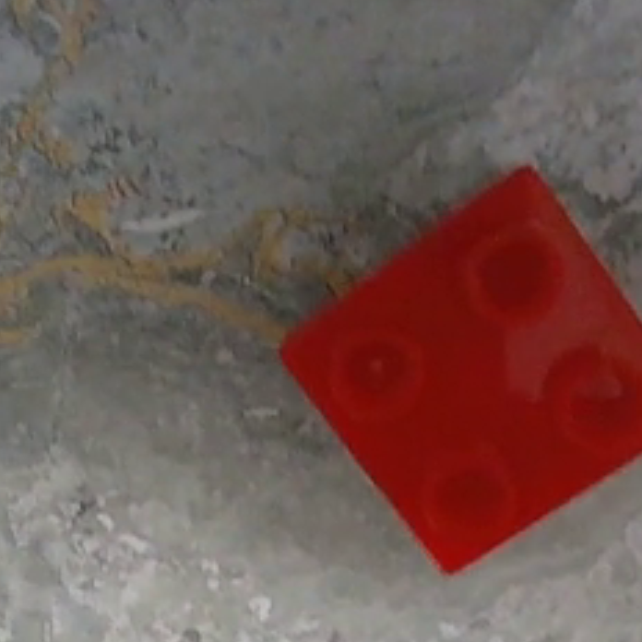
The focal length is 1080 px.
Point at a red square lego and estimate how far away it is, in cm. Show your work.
Position in the image: (491, 377)
Edge pixels: (360, 466), (616, 287)
Apparent size = sqrt((616 - 360)^2 + (466 - 287)^2) = 312 px
Physical size: about 3.1 cm
Depth = focal length * physical size / apparent size = 1080 * 3.1 / 312 = 10.7 cm
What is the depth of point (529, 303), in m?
0.11
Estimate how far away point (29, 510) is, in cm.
14.4
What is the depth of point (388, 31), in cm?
12.2
